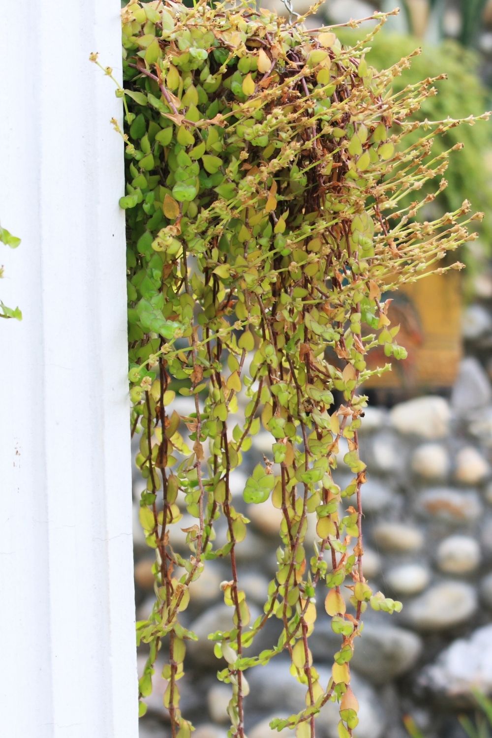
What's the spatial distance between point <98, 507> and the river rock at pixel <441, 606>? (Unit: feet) 4.4 ft.
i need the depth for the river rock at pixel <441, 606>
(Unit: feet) 8.4 ft.
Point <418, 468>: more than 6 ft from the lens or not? Yes.
